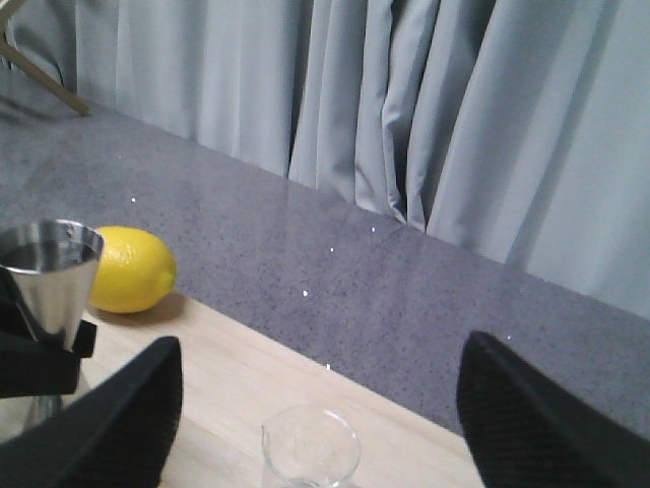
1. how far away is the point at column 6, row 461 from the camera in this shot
67 millimeters
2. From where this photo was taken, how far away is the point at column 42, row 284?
219 millimeters
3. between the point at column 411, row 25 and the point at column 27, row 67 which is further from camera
the point at column 27, row 67
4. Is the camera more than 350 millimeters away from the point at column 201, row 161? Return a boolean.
true
